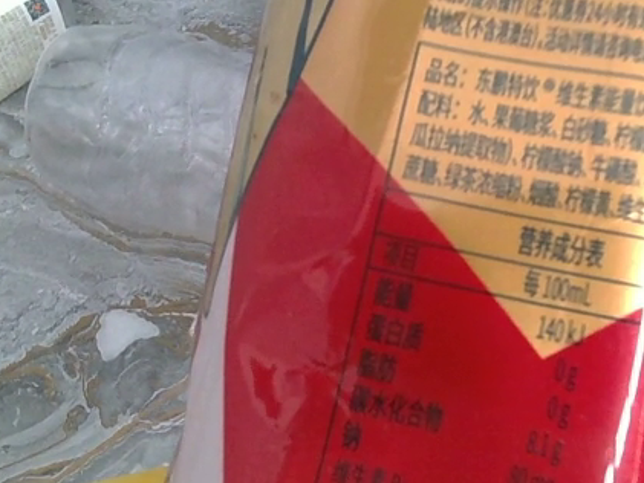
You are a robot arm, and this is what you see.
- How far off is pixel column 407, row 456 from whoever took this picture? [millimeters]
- I'd say 56 millimeters.
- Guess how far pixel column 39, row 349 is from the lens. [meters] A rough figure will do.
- Close to 0.22 meters.
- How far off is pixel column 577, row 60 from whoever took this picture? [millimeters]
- About 59 millimeters from the camera.
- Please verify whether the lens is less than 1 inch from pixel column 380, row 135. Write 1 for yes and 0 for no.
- 0
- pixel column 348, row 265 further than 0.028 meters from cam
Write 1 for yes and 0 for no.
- 1
